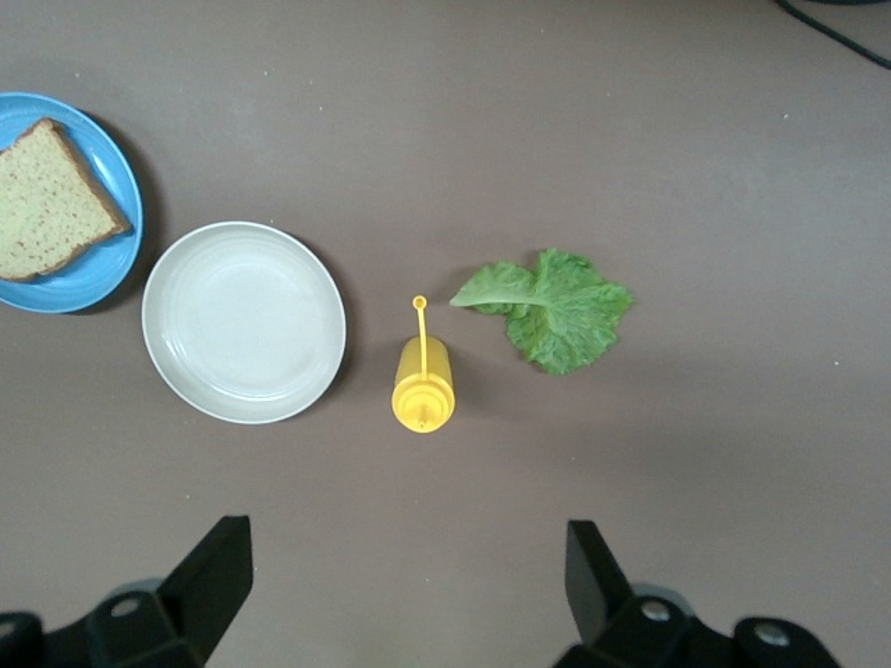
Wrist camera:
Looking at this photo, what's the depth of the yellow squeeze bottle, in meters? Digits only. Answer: 0.399
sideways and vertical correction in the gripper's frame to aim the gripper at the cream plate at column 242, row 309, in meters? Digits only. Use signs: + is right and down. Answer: (-0.190, -0.043)
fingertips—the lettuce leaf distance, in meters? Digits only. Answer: 0.381
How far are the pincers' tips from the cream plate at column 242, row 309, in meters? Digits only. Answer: 0.425
